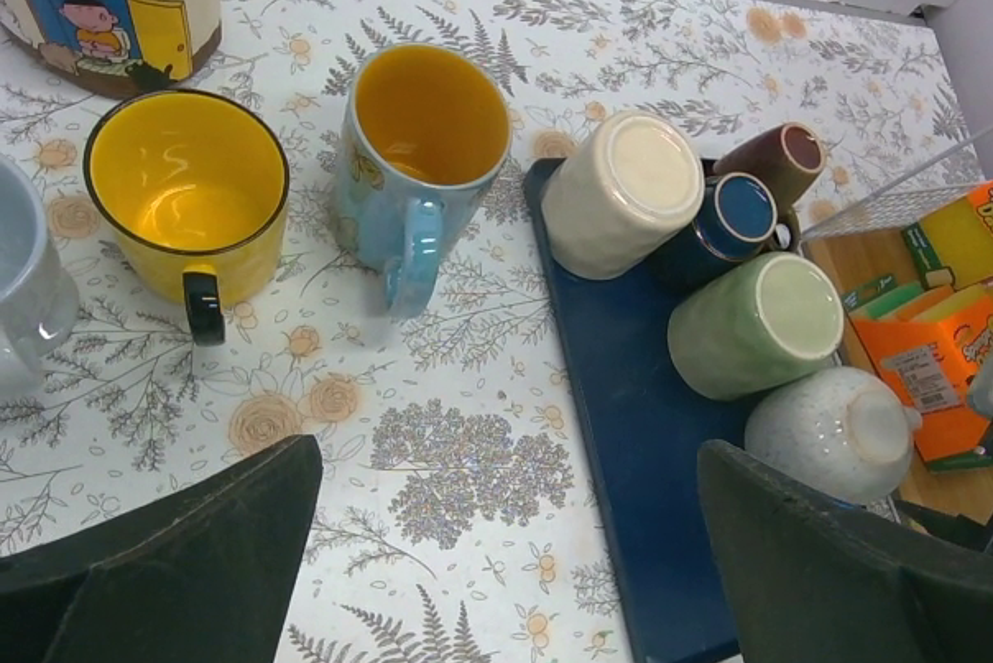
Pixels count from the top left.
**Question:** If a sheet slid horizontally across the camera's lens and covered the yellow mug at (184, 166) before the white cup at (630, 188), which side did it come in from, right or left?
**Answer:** left

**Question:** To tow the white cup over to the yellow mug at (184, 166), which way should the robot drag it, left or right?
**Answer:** left

